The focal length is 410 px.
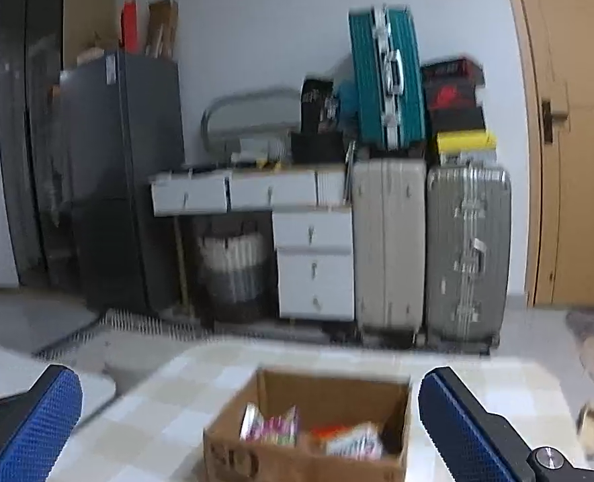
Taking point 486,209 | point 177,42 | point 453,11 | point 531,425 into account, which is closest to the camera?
point 531,425

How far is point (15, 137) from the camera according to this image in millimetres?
2203

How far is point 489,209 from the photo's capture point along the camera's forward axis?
1.507 meters

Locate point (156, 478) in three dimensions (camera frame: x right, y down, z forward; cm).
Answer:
(-15.7, 27.5, 40.0)

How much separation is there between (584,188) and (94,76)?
2590 millimetres

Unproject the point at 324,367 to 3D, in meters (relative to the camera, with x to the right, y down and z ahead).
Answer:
(0.050, 0.212, 0.672)

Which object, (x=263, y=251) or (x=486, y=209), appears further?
(x=263, y=251)

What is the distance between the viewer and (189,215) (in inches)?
79.08

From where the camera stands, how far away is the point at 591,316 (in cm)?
173.7

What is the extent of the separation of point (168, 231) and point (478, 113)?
5.232 ft

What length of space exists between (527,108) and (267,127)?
1341 millimetres

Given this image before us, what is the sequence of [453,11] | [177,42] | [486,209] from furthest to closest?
1. [177,42]
2. [453,11]
3. [486,209]

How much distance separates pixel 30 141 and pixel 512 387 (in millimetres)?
2714

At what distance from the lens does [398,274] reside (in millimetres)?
1667

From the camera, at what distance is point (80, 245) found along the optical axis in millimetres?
2142

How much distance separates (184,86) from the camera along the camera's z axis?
2208mm

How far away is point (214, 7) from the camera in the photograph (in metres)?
2.067

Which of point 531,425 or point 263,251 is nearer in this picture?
point 531,425

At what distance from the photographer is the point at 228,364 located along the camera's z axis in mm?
686

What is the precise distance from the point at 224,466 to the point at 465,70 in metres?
1.754

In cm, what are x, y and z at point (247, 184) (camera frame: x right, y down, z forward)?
(-20.8, -23.9, 174.0)

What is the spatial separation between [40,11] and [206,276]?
1995 mm

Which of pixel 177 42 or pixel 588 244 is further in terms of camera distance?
pixel 177 42
